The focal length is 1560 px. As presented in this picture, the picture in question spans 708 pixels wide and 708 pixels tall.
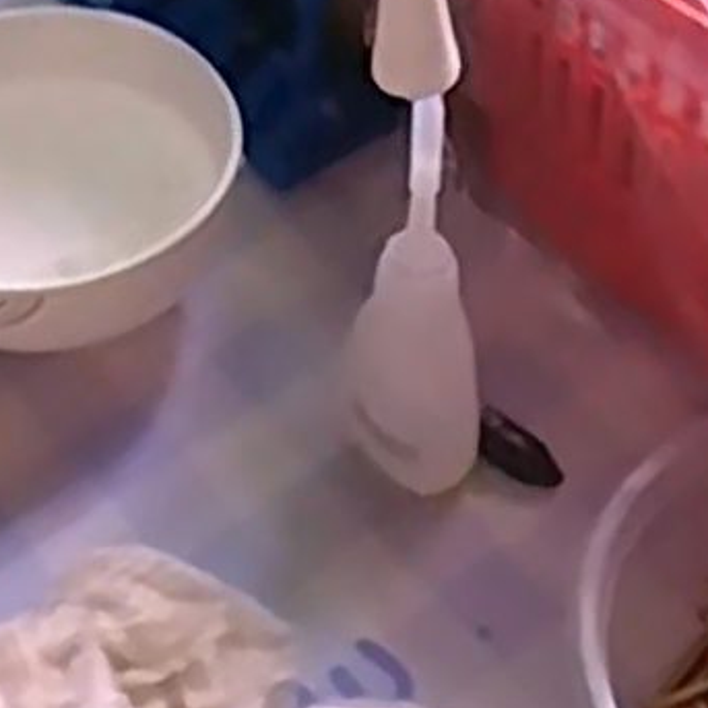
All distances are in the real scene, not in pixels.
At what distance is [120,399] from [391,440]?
7.1cm

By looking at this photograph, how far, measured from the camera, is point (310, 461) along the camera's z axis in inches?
14.06

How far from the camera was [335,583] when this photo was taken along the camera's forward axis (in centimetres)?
33.7

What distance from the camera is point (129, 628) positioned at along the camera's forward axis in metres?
0.30

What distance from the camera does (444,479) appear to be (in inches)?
13.57

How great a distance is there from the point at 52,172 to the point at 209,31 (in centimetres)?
8.3

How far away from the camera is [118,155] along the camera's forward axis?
0.38 m

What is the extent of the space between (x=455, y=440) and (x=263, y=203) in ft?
0.33

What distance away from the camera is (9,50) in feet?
1.26

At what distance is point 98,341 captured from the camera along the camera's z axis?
0.37m

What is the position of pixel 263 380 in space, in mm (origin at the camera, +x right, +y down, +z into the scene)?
(-21, 7, 372)

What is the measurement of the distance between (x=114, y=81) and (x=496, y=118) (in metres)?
0.09

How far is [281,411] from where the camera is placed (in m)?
0.37

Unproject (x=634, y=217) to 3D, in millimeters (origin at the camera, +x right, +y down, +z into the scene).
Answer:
(65, -31, 359)

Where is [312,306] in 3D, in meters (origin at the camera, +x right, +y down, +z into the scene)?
(-0.010, -0.011, 0.385)

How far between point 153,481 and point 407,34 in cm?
13.2

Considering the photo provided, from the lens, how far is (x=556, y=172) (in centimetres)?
37.1
